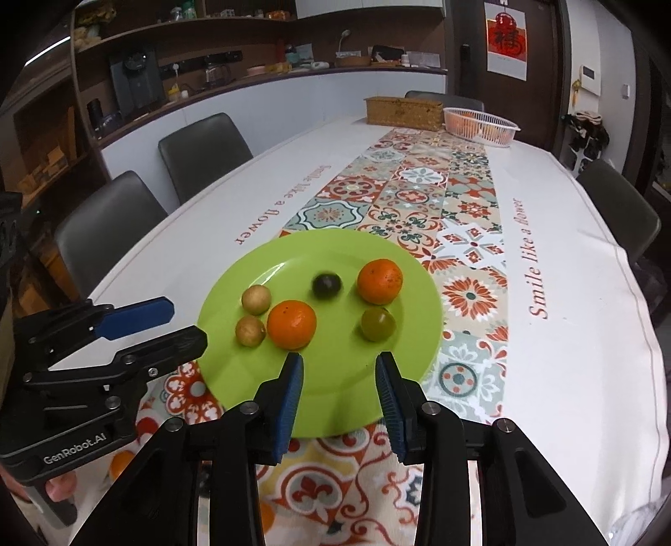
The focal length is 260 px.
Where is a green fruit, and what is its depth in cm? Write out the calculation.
Position in the image: (378, 325)
Opposite edges: (360, 324), (395, 324)
Size in the image = 395 - 360 = 35 px
True size ≈ 2.7 cm
Depth = focal length * true size / size in the image = 260 * 2.7 / 35 = 20.1 cm
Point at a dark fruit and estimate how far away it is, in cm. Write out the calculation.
Position in the image: (327, 285)
Opposite edges: (312, 286), (341, 286)
Size in the image = 341 - 312 = 29 px
True size ≈ 2.6 cm
Depth = focal length * true size / size in the image = 260 * 2.6 / 29 = 23.3 cm
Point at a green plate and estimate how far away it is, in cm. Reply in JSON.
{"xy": [339, 399], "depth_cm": 16.9}
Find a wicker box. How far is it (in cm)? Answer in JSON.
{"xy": [385, 111], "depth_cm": 70.7}
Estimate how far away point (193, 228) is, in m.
0.385
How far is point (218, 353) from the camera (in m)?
0.199
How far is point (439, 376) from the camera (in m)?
0.185
